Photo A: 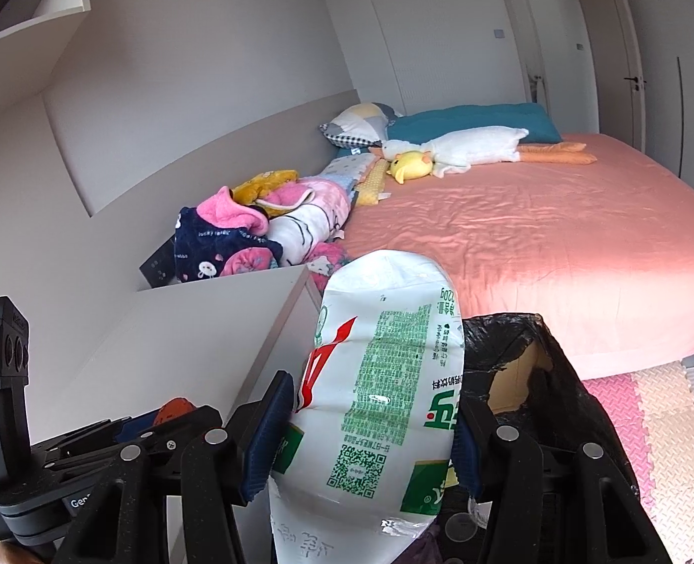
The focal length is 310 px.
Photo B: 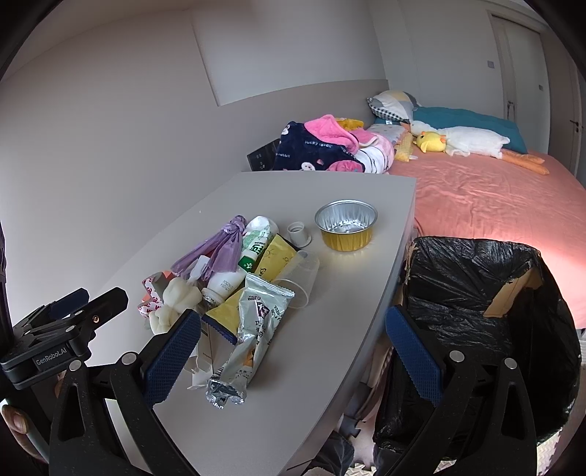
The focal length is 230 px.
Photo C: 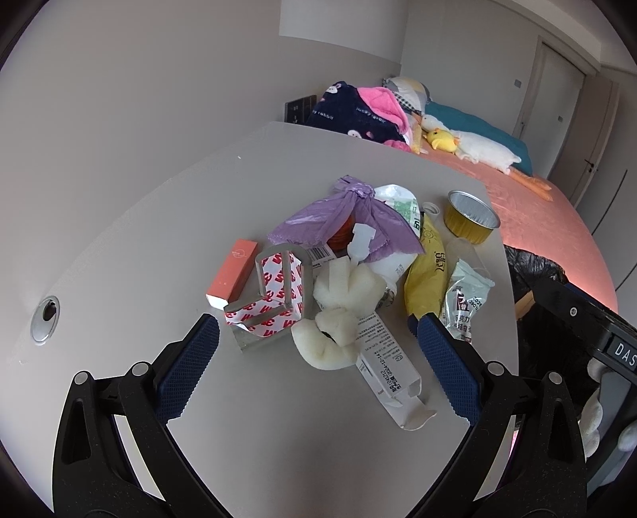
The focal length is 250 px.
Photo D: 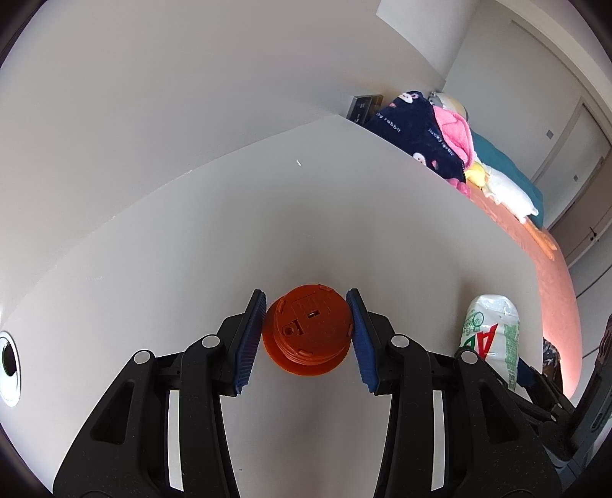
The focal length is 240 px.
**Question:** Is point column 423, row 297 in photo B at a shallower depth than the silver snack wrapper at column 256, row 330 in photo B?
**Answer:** No

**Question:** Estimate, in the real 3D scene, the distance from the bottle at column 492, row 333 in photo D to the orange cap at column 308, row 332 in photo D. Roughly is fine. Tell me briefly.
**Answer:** Close to 0.16 m.

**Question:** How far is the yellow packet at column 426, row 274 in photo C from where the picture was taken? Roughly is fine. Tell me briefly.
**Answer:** Roughly 0.20 m.

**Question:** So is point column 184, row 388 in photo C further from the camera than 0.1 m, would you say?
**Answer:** No

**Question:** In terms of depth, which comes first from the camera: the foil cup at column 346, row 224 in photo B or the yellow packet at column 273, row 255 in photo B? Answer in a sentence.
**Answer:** That would be the yellow packet.

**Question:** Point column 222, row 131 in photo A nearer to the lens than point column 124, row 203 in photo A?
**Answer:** No

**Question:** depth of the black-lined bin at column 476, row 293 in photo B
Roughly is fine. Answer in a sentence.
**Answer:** It's 0.37 m away.

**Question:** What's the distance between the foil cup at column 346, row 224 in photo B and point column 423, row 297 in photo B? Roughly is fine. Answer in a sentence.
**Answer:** They're about 0.28 m apart.

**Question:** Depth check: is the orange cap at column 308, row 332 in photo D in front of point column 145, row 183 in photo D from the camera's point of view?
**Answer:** Yes

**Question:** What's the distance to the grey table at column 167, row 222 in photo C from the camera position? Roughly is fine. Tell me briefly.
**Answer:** Roughly 0.25 m.

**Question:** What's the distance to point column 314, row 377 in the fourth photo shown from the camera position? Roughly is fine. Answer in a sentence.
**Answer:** That's 0.13 m.

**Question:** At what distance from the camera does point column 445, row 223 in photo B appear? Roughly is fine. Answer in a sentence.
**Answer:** The depth is 0.68 m.

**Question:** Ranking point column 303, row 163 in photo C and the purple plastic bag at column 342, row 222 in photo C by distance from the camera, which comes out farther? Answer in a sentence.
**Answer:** The more distant is point column 303, row 163 in photo C.

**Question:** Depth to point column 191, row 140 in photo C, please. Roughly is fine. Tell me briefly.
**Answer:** 0.32 m or so.

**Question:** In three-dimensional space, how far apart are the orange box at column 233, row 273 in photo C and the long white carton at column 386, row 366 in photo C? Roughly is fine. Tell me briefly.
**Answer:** Just about 0.13 m.

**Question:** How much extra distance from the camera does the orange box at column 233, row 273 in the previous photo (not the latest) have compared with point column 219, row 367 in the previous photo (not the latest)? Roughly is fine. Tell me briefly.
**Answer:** Approximately 0.04 m.

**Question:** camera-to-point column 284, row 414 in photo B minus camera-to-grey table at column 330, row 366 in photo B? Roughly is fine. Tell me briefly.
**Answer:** Close to -0.03 m.

